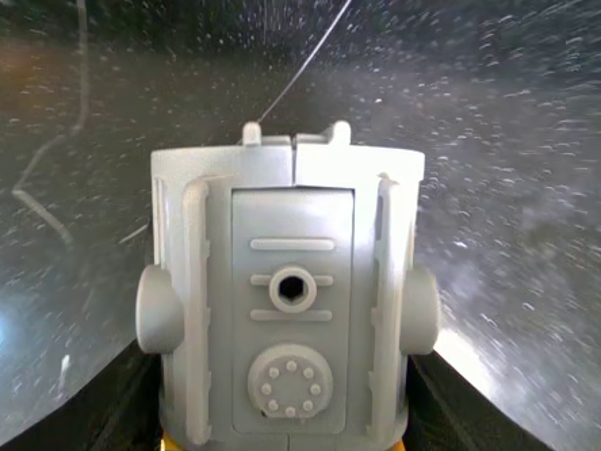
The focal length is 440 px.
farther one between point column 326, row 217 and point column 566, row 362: Point column 566, row 362
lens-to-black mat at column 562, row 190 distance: 157 mm
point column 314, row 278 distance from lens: 69 mm
